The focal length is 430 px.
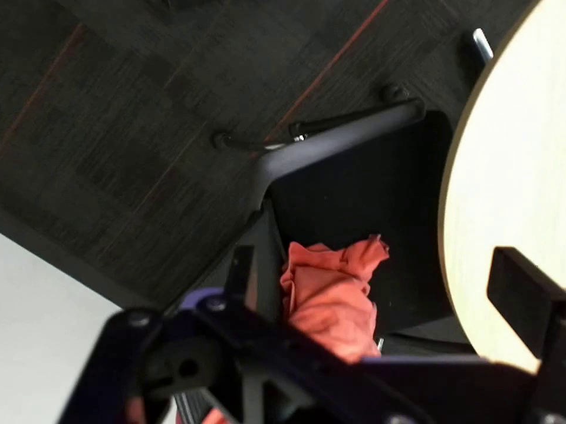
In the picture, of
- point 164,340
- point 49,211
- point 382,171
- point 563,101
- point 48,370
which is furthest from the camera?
point 49,211

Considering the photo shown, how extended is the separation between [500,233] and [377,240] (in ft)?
0.92

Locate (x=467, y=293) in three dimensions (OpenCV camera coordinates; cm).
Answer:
(28.3, 12.6, 66.0)

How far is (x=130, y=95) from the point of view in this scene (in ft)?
4.14

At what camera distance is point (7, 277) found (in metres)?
1.22

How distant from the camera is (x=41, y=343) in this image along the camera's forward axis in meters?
1.13

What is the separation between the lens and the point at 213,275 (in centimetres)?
53.9

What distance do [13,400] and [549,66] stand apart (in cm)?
118.7

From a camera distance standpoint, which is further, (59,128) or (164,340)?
(59,128)

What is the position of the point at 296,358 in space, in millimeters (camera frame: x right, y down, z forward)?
(3, 30, 87)

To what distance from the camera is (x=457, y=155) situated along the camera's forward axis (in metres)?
0.59

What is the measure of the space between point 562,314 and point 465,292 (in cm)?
59.3

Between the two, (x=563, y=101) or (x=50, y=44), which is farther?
(x=50, y=44)

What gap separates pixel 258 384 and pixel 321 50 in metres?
1.21

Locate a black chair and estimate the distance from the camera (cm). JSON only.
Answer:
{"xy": [363, 194], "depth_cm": 87.3}

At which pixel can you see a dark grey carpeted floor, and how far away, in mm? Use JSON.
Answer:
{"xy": [132, 99], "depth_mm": 1266}

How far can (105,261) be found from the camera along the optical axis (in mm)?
1437

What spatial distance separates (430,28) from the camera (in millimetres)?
1165

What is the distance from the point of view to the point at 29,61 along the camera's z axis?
1.23 m
